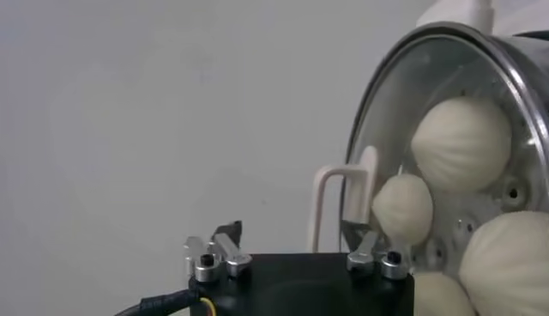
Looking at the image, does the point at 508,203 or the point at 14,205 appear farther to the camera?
the point at 14,205

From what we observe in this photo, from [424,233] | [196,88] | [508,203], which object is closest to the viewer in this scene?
[508,203]

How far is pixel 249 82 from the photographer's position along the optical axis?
523 millimetres

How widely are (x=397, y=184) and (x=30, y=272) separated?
72.0 cm

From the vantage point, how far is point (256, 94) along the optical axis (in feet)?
1.720

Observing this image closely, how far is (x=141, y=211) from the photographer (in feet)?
1.829

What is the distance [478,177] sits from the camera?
0.205 meters

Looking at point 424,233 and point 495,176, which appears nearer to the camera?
point 495,176

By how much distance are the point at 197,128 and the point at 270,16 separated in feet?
0.800

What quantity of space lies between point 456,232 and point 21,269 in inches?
30.42

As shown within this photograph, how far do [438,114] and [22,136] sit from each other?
2.332ft

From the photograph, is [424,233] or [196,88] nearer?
[424,233]

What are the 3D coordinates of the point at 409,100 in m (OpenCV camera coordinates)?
(0.130, -0.059, 0.276)

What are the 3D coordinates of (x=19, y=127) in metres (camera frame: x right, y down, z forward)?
(-0.508, -0.065, 0.549)

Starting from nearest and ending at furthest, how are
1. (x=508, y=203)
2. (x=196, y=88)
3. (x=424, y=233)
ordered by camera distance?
(x=508, y=203), (x=424, y=233), (x=196, y=88)

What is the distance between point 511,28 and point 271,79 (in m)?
0.362

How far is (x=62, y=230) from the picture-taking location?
56.5 centimetres

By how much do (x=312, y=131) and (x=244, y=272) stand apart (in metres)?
0.404

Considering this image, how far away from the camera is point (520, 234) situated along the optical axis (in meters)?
0.145

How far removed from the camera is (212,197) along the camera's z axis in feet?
1.811

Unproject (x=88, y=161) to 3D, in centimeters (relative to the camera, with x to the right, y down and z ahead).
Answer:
(-37.2, 0.2, 55.1)

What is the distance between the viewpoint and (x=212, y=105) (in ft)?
1.749

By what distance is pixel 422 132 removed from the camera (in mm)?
224
